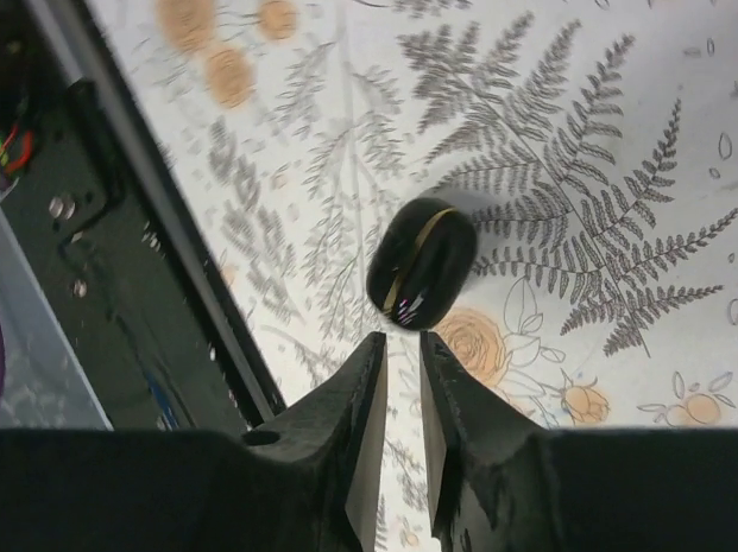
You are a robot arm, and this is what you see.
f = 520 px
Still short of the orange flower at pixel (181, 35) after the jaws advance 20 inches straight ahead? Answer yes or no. No.
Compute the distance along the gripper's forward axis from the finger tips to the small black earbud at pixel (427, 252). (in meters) 0.052
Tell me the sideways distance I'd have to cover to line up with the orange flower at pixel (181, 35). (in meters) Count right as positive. -0.113
